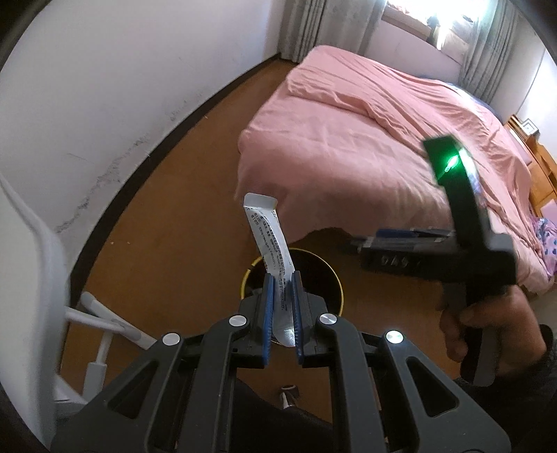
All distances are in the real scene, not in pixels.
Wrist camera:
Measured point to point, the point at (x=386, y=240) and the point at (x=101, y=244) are 38.1 inches apart.
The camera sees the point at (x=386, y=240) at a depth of 5.8 inches.
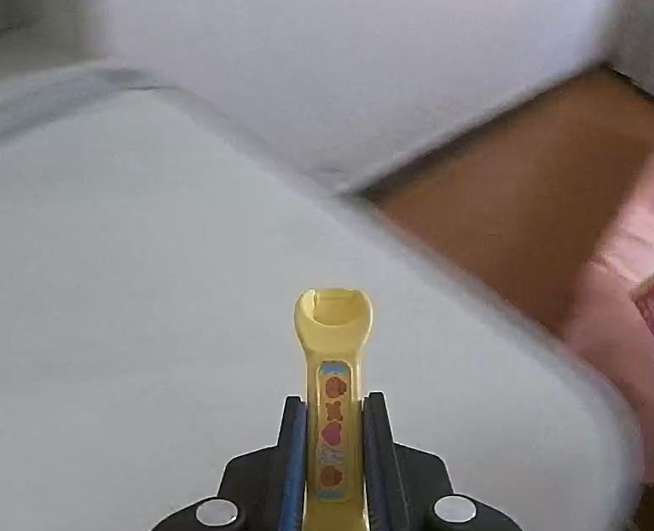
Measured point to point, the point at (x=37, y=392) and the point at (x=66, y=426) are 0.8 inches apart.
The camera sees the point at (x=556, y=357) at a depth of 8.8 inches.
